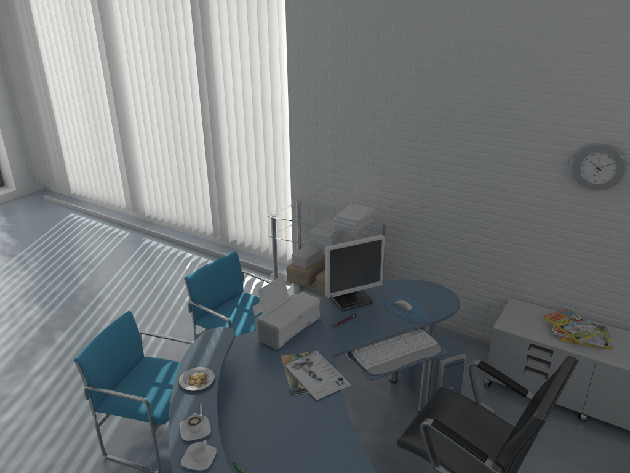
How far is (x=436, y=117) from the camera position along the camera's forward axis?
3.71 m

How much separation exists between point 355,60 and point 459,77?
76cm

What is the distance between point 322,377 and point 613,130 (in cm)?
219

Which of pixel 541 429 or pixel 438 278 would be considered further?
pixel 438 278

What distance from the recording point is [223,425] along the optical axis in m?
2.42

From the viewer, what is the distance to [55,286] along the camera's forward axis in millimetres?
4984

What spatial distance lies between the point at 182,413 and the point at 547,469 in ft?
7.01

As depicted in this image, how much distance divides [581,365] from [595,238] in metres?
0.80

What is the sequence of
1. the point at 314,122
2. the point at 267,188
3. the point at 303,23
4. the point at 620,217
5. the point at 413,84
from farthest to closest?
the point at 267,188 → the point at 314,122 → the point at 303,23 → the point at 413,84 → the point at 620,217

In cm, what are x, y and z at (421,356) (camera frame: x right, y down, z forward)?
(57, 64, 293)

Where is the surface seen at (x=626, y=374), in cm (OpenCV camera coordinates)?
(181, 80, 318)

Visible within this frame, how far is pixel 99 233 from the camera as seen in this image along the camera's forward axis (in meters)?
5.97

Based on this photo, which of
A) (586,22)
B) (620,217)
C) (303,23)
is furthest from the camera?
(303,23)

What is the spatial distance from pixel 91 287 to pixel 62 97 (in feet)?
7.78

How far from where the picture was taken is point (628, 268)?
340cm

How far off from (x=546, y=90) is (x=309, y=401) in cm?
228

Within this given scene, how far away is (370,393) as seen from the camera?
3688mm

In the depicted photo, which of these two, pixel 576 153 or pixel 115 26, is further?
pixel 115 26

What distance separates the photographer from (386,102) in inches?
152

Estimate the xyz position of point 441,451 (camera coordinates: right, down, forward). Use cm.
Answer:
(62, 106, 268)

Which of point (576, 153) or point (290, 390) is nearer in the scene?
point (290, 390)

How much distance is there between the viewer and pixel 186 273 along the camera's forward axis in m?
5.16

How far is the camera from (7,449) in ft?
10.7
